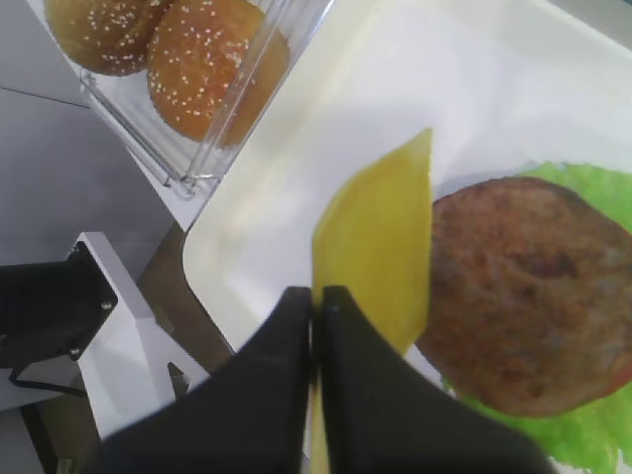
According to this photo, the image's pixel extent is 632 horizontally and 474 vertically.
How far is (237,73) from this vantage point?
257mm

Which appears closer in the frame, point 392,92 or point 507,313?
point 507,313

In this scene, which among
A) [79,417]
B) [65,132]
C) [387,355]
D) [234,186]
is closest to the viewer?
[387,355]

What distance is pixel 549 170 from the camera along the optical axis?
202 mm

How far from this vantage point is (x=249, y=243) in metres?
0.32

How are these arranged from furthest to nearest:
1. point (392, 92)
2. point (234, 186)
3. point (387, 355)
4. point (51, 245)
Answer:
point (51, 245)
point (234, 186)
point (392, 92)
point (387, 355)

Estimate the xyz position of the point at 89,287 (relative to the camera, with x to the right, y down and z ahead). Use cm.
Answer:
(-20.9, 4.7, 45.9)

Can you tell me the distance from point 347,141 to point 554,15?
4.53 inches

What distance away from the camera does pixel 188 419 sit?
2.43 inches

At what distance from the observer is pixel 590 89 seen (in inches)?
8.21

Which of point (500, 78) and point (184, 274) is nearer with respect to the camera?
point (500, 78)

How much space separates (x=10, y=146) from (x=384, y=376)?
45.15 inches

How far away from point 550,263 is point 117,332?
0.41 meters

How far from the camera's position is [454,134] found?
0.792 feet

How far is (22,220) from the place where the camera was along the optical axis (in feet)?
3.82

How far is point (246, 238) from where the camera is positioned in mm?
318

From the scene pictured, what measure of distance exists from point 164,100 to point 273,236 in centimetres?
10.7

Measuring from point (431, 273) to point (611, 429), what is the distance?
3.41 inches

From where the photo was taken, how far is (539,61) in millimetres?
219

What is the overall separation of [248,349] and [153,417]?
0.03 meters

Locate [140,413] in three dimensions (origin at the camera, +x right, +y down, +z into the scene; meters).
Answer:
(-0.178, 0.179, 0.509)

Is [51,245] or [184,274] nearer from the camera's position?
[184,274]

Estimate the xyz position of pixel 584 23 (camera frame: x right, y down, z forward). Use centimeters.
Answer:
(11.4, -9.1, 20.9)
